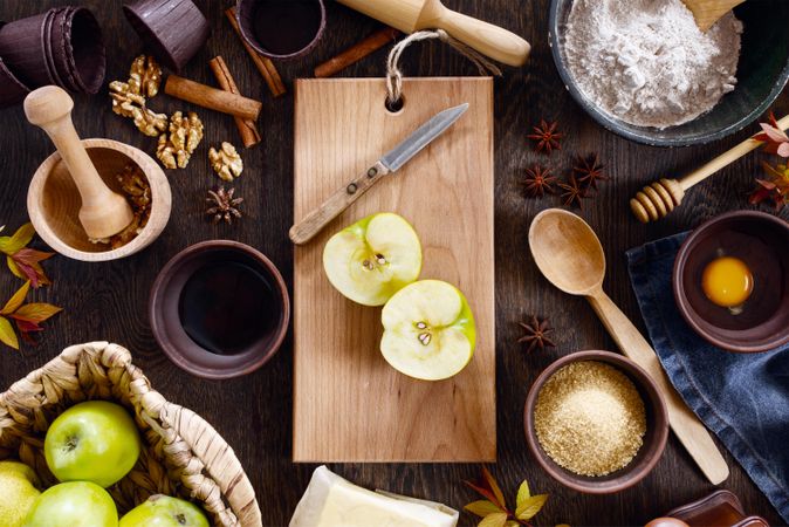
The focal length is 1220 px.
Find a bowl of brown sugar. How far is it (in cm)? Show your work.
Location: (596, 422)
Opposite edges: (542, 372), (649, 471)
Size in pixels = √((649 − 542)² + (471 − 372)²) = 146 px
Physical size ≈ 11.1 cm
Distance = focal length × physical size ÷ size in pixels = 1220 × 11.1 ÷ 146 = 92.8 cm
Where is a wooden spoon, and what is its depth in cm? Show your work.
Location: (585, 279)
Opposite edges: (541, 213), (724, 478)
Size in pixels = √((724 − 541)² + (478 − 213)²) = 322 px
Physical size ≈ 25.4 cm
Distance = focal length × physical size ÷ size in pixels = 1220 × 25.4 ÷ 322 = 96.2 cm
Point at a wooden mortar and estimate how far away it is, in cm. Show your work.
Location: (67, 200)
Opposite edges: (29, 214), (169, 184)
Size in pixels = √((169 − 29)² + (214 − 184)²) = 143 px
Physical size ≈ 10.9 cm
Distance = focal length × physical size ÷ size in pixels = 1220 × 10.9 ÷ 143 = 93.0 cm
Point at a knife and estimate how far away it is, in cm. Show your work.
Location: (374, 173)
Opposite edges: (292, 239), (467, 103)
Size in pixels = √((467 − 292)² + (239 − 103)²) = 222 px
Physical size ≈ 17.1 cm
Distance = focal length × physical size ÷ size in pixels = 1220 × 17.1 ÷ 222 = 94.0 cm
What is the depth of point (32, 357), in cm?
99.1
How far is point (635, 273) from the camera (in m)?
0.97
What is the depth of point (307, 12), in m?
0.96
